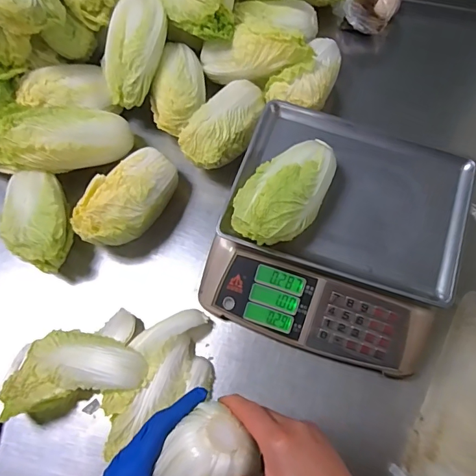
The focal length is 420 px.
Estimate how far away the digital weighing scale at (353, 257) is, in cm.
61.3
